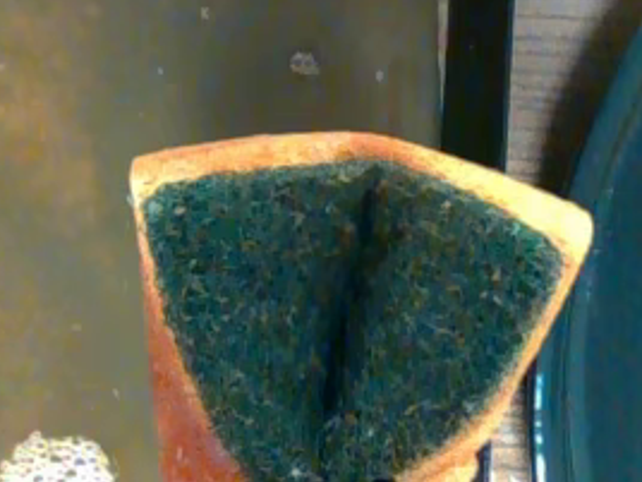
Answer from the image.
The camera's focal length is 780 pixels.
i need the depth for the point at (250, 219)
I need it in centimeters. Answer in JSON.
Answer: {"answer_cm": 8.3}
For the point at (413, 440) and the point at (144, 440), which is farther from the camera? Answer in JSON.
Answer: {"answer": "point at (144, 440)"}
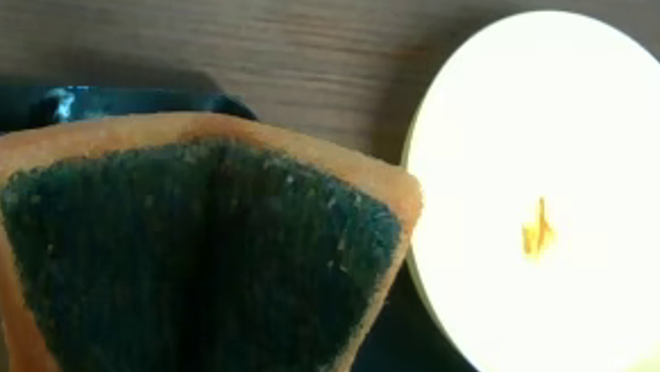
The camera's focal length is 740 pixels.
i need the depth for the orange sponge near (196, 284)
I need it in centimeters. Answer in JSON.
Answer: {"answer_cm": 7.8}
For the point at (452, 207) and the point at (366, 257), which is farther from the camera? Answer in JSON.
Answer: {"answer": "point at (452, 207)"}
